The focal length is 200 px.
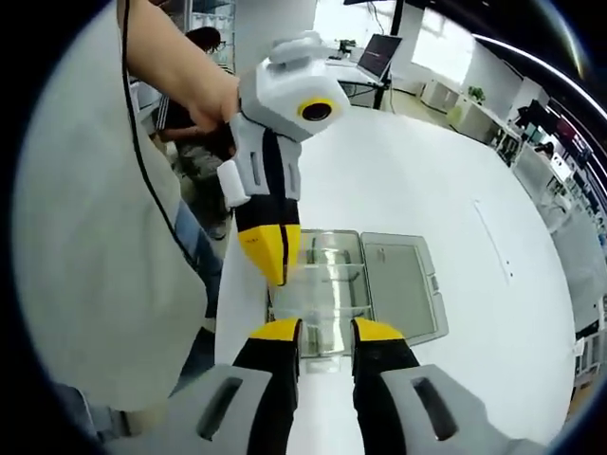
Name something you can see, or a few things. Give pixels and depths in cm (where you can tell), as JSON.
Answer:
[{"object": "divider", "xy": [305, 288]}, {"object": "box", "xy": [347, 275], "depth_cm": 27.7}, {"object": "lid", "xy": [399, 288], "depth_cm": 26.2}]

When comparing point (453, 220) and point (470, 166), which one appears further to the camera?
point (470, 166)

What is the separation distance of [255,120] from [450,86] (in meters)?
4.999

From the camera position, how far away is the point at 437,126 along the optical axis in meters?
0.716

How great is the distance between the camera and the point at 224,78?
0.133 m

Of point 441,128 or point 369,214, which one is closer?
point 369,214

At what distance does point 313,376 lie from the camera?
0.653 ft

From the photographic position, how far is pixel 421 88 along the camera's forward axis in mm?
3315

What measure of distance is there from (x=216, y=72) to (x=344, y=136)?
430mm

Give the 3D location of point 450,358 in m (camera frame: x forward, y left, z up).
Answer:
(0.210, -0.205, -0.197)

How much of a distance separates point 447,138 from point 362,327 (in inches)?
34.39

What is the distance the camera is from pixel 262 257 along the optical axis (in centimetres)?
13.7

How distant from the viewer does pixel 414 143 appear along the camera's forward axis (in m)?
0.553

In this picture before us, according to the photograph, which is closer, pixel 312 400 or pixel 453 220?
pixel 312 400

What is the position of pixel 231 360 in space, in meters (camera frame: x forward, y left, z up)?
(0.198, 0.109, -0.164)

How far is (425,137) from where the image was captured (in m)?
0.598

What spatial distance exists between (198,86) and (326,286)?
0.939 ft

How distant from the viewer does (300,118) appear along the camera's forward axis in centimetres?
13.2
